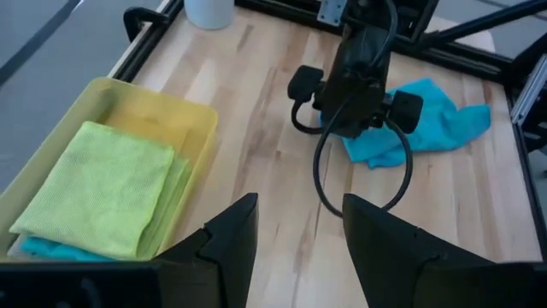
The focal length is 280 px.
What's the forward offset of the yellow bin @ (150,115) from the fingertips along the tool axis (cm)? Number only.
33.7
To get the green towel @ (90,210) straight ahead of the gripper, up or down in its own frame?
down
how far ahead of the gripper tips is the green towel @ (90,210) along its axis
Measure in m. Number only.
0.182
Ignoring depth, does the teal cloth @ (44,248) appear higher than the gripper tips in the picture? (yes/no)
no
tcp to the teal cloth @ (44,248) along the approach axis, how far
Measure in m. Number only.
0.155
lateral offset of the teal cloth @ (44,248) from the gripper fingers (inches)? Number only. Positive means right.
-10.6
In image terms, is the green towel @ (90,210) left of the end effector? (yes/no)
yes
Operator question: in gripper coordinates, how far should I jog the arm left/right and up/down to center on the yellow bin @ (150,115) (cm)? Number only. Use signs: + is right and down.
(-21.0, 3.2)
